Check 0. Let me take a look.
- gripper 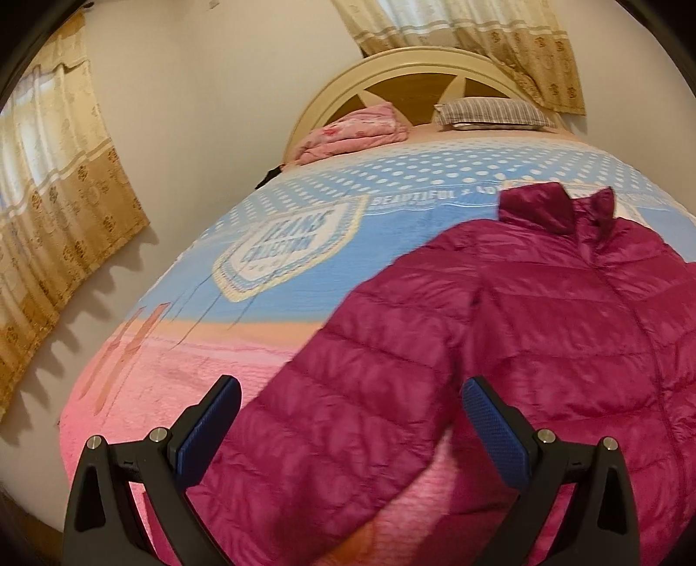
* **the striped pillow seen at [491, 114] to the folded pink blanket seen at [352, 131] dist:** 70 centimetres.
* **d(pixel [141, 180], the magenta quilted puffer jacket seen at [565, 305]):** 184 centimetres.
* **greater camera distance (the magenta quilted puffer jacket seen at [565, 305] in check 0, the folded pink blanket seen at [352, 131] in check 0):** The folded pink blanket.
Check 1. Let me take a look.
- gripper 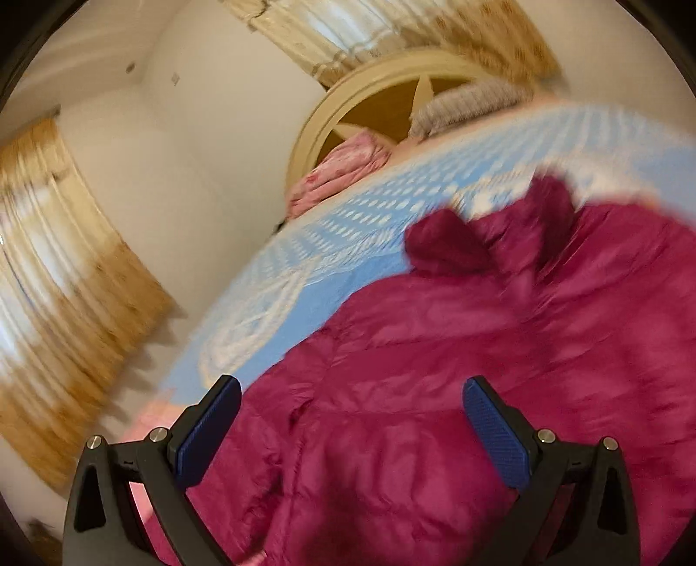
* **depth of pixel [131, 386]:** 109 centimetres.
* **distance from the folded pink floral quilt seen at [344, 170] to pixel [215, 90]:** 136 centimetres.
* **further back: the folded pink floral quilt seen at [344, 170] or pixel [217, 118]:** Pixel [217, 118].
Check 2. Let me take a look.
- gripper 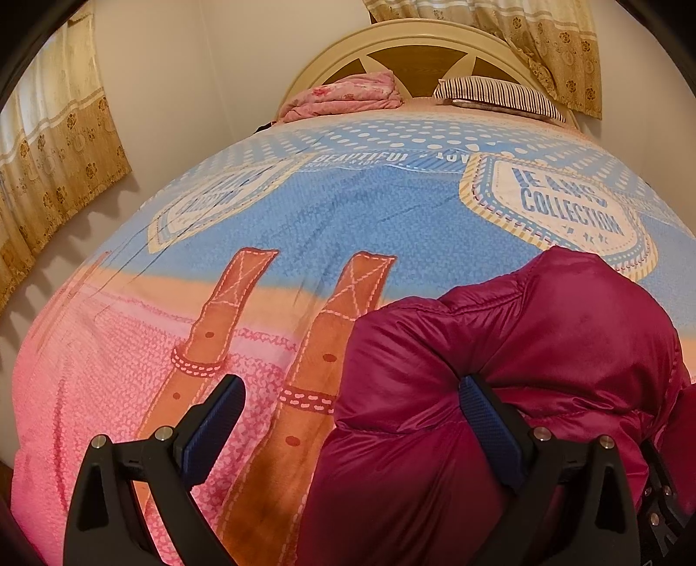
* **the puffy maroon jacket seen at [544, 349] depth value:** 8 centimetres.
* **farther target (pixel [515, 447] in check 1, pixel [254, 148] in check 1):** Pixel [254, 148] in check 1.
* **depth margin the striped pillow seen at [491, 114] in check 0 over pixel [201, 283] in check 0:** 44 centimetres.
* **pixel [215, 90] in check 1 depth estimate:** 133 centimetres.
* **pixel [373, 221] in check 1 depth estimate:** 57 centimetres.
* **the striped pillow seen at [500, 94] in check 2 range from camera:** 79 centimetres.
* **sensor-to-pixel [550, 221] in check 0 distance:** 25 centimetres.
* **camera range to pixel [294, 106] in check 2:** 101 centimetres.
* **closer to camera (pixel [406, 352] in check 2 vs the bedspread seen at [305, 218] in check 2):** Pixel [406, 352] in check 2.
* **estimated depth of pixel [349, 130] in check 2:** 61 centimetres.
